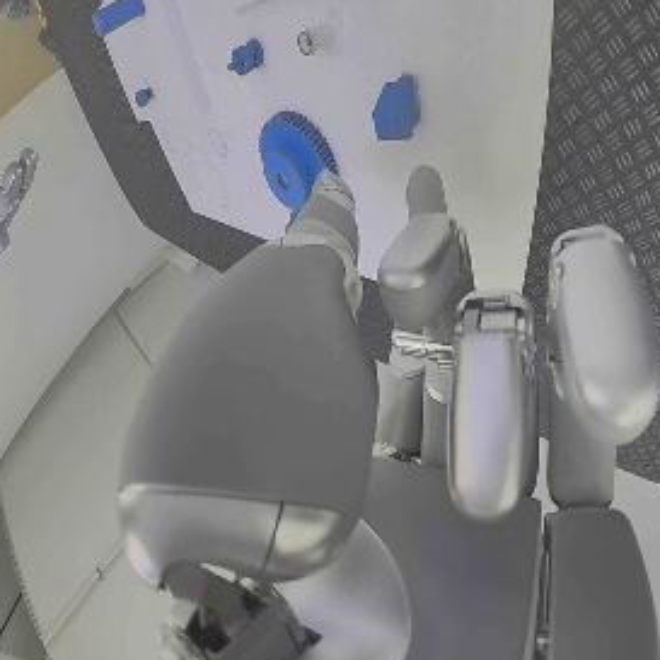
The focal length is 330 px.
The camera sees point <76, 204> at a depth of 93.9 cm.
Point <344, 32> and point <615, 90> are 11.5 cm apart.
The direct distance between point <194, 10> and point <634, 129> works out to 24.7 cm.
Seen from the camera, of point <233, 35> and point <634, 129> the further one is point <233, 35>.
